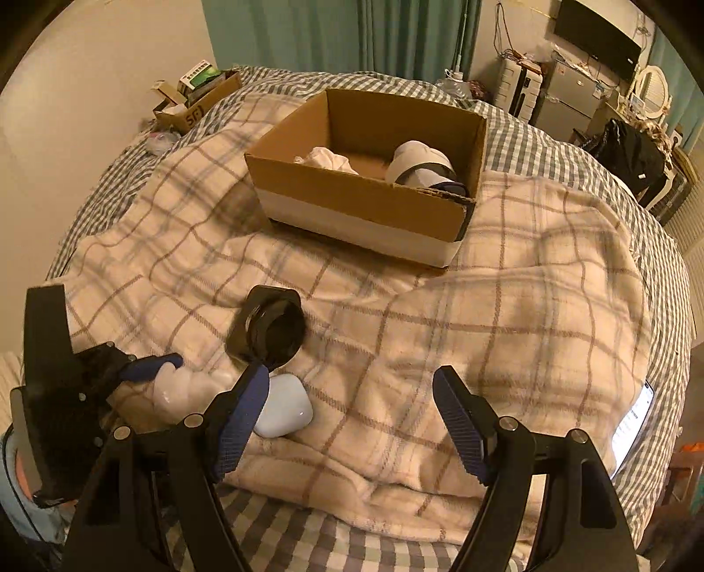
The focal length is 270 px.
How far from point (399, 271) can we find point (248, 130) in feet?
1.013

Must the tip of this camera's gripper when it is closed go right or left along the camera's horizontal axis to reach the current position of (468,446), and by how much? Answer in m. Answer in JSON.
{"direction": "right", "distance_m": 0.036}

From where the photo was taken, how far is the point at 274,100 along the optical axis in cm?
34.2

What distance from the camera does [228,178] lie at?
31.2 centimetres

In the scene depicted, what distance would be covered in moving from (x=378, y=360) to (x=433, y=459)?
91 millimetres

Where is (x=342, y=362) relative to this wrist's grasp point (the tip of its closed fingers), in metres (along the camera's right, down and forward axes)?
(-0.008, 0.018, 0.085)

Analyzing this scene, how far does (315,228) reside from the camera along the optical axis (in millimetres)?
276

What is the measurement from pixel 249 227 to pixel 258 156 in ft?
0.334

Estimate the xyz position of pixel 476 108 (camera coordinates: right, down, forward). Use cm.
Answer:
(25.4, -38.0, 41.2)

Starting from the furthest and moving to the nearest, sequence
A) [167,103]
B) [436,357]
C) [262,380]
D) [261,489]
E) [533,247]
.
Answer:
[167,103], [533,247], [436,357], [261,489], [262,380]

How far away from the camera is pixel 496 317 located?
0.196 metres

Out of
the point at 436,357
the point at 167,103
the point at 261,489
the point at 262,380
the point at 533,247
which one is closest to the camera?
the point at 262,380

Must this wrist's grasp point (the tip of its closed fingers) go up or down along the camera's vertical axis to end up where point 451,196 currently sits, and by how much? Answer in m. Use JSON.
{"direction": "up", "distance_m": 0.111}

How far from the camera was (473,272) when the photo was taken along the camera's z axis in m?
0.260

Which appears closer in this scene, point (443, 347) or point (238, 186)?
point (443, 347)

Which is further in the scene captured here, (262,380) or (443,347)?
(443,347)

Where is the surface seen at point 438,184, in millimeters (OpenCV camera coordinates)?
(76, -97, 213)

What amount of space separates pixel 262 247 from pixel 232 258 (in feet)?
0.125

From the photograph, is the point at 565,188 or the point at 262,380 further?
the point at 565,188

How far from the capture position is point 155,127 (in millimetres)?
478

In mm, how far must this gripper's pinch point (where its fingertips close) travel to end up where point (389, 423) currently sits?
80

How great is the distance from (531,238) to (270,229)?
0.305m

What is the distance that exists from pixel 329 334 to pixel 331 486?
127 millimetres

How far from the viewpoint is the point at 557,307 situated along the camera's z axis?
0.562 feet

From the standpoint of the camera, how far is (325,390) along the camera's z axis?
0.675 ft

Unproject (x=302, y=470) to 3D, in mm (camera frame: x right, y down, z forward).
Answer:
(-33, 119, 156)

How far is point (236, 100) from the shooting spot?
15.33 inches
